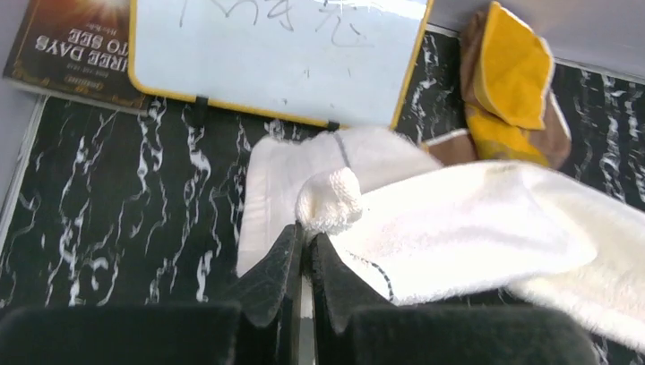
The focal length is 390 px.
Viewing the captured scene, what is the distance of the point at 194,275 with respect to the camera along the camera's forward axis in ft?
1.365

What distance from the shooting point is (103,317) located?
0.033 metres

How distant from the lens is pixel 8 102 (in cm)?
39.9

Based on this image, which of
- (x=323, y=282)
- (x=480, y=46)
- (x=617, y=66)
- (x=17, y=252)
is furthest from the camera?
(x=617, y=66)

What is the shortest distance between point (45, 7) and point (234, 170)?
10.63 inches

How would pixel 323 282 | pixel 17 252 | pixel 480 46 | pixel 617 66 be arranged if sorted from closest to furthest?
pixel 323 282, pixel 17 252, pixel 480 46, pixel 617 66

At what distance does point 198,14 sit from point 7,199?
0.910 feet

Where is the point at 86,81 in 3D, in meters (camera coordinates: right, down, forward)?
(-0.259, -0.112, 0.415)

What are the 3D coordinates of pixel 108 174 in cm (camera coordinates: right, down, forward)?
(-23.4, -0.9, 41.5)

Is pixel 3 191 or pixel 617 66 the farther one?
pixel 617 66

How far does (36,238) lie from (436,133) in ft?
1.546

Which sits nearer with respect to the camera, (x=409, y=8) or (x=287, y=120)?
(x=409, y=8)

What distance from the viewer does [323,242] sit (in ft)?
0.402

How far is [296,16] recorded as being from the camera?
15.50 inches

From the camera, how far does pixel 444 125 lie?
50.2 cm

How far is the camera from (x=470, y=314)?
3.4 cm

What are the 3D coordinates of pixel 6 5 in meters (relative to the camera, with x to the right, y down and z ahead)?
(-0.315, -0.177, 0.374)

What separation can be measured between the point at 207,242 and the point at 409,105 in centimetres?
29.8

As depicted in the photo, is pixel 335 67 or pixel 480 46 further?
pixel 480 46

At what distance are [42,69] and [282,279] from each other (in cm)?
45.0

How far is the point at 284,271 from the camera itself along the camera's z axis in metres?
0.097

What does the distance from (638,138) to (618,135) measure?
3.3cm

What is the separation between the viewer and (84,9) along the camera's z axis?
1.389 ft
